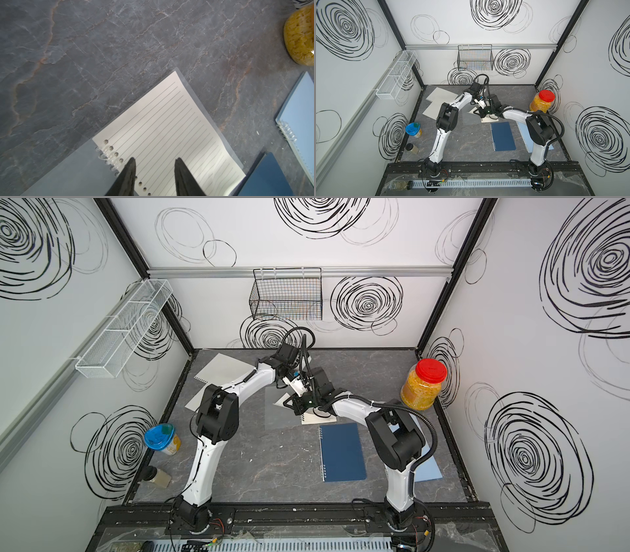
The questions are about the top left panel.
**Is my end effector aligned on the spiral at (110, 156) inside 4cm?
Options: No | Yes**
No

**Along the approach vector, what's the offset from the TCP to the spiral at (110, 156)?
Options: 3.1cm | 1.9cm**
3.1cm

